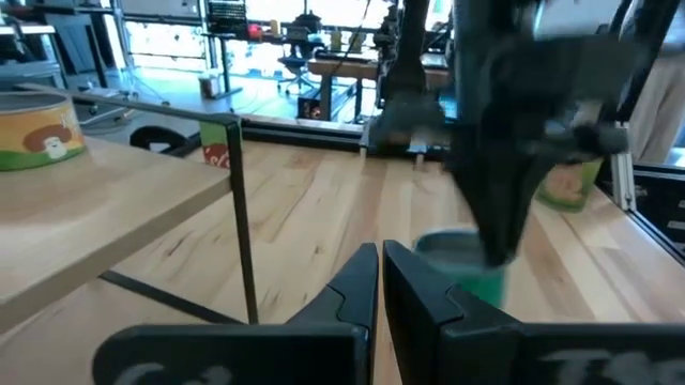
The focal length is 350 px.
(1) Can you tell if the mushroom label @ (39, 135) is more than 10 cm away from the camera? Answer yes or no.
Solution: Yes.
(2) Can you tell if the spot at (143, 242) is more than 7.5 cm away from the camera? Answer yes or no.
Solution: Yes.
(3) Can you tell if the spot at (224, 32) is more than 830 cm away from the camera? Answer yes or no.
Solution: No.
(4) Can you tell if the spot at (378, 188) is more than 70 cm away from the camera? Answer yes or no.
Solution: No.
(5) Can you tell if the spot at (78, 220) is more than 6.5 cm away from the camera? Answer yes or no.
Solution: Yes.
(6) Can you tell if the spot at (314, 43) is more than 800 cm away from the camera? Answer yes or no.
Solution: No.
